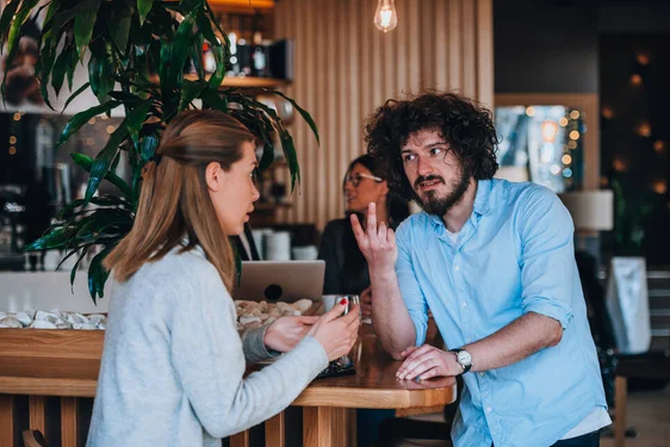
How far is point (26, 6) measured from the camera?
2.50 metres

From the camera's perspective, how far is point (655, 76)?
37.5ft

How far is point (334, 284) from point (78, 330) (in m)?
1.87

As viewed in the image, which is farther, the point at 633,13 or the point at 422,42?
the point at 633,13

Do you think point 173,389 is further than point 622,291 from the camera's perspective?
No

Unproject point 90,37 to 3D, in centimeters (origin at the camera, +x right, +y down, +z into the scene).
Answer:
(-65, -49, 229)

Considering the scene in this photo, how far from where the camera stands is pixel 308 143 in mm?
6385

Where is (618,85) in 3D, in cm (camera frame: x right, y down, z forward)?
(377, -184, 1148)

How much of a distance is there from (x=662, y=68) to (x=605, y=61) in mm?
768

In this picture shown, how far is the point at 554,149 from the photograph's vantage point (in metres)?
10.1

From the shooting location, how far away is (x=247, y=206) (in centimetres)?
180

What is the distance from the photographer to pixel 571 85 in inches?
379

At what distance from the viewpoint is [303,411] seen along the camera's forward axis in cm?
217

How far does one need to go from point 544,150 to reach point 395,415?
6.93m

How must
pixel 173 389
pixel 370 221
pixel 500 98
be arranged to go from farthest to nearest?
pixel 500 98, pixel 370 221, pixel 173 389

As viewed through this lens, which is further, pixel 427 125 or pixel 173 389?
pixel 427 125

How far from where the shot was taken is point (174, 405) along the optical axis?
1624 mm

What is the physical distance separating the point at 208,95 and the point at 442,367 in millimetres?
963

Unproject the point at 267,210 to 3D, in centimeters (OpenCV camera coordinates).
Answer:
(-50, -10, 648)

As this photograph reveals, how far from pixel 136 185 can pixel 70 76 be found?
0.39 m

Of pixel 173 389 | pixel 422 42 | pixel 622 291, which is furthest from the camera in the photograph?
pixel 622 291

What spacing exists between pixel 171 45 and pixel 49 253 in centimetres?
265

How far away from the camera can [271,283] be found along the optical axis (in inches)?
120
